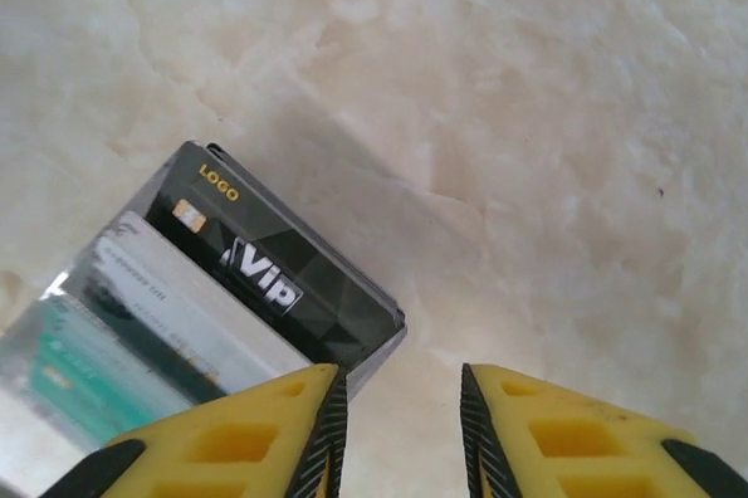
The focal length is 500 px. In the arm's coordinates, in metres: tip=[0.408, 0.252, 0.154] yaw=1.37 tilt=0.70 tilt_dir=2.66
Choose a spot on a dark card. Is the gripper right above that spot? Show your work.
Dark card: pixel (270, 273)
Spot straight below the gripper: (351, 353)
Gap right in the image: about -0.028 m
Gap up in the image: about 0.027 m
Image right, in the arm's axes = (cos(yaw), sin(yaw)) = (cos(1.37), sin(1.37)) = (0.199, 0.980)
Image up, in the arm's axes = (-sin(yaw), cos(yaw)) = (-0.980, 0.199)
Move = gap right * image right + gap up * image up = -0.028 * (0.199, 0.980) + 0.027 * (-0.980, 0.199) = (-0.032, -0.022) m
New position = tip + move = (0.408, 0.252) + (-0.032, -0.022) = (0.376, 0.230) m
Distance to move = sqrt((-0.032)^2 + (-0.022)^2) = 0.039 m
Lined up (within 0.02 m)? 0.039 >= 0.02, so no
